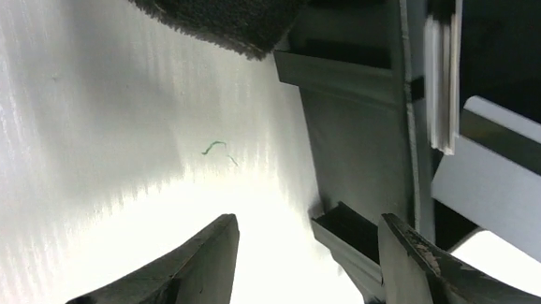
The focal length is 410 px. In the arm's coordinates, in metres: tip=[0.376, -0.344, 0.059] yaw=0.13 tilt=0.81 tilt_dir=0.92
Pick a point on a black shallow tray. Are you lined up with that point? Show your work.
Black shallow tray: at (351, 61)
Where the gripper would land if it went straight down: (245, 181)
Gap right in the image ≈ 0.014 m
Gap up in the image ≈ 0.057 m
Image right, in the arm's axes = (cos(yaw), sin(yaw)) = (cos(0.13), sin(0.13)) = (0.992, 0.130)
Image up, in the arm's axes = (-sin(yaw), cos(yaw)) = (-0.130, 0.992)
Move = gap right * image right + gap up * image up = 0.014 * (0.992, 0.130) + 0.057 * (-0.130, 0.992) = (0.006, 0.058) m
Goal = tip + move = (0.376, -0.344) + (0.006, 0.058) = (0.382, -0.286) m
Length of the move = sqrt(0.006^2 + 0.058^2) = 0.058 m
Lined up (within 0.02 m)? 0.058 >= 0.02, so no
